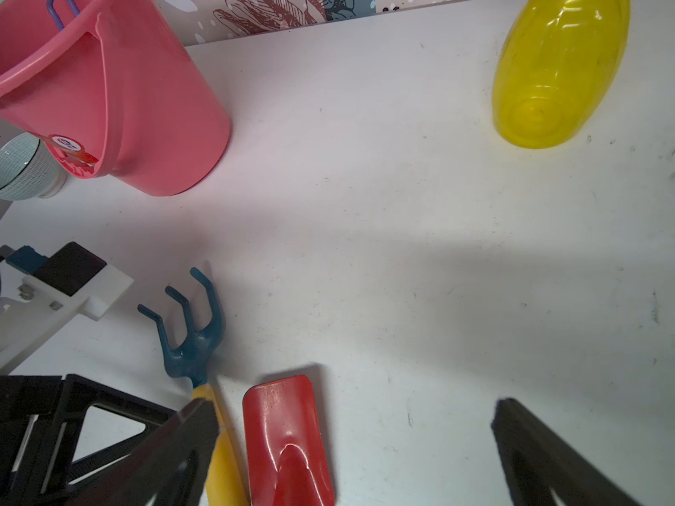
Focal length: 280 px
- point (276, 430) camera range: 0.238 m
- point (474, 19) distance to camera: 0.351 m
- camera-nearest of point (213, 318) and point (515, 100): point (515, 100)
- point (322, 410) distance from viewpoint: 0.241 m
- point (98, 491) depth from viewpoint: 0.064 m
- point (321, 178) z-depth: 0.334 m
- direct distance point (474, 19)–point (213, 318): 0.462 m
